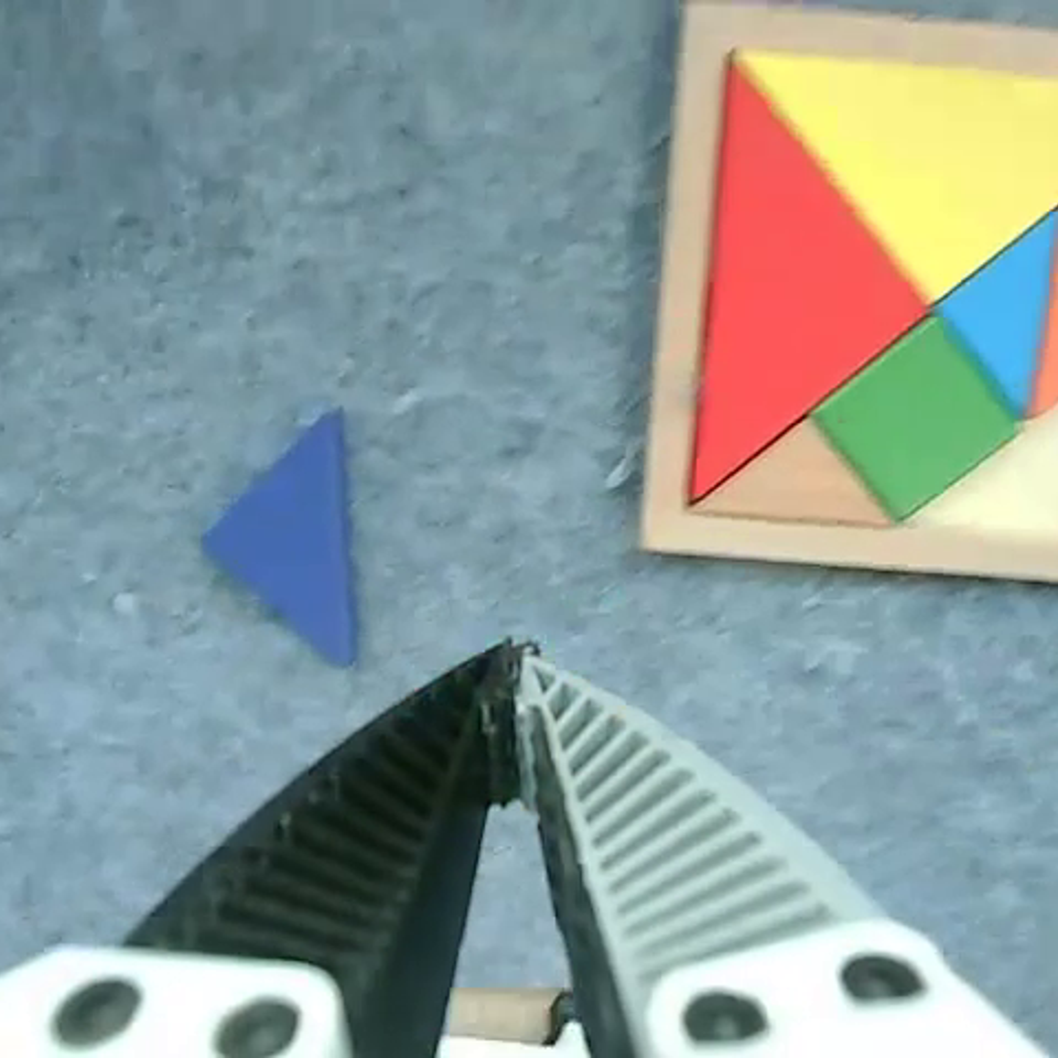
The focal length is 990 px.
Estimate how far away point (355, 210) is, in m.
0.219
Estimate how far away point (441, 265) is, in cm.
22.3
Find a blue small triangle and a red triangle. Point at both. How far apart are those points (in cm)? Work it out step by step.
Blue small triangle: at (283, 538), depth ~ 23.2 cm
Red triangle: at (807, 296), depth ~ 21.5 cm
Difference in the image plane ~ 12.9 cm
Depth difference = 23.2 - 21.5 = 1.7 cm
Total distance = sqrt(difference in the image plane**2 + depth difference**2) = sqrt(12.9**2 + 1.7**2) = 13.0 cm
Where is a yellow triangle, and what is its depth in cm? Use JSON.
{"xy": [948, 155], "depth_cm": 20.7}
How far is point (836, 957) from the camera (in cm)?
7.5
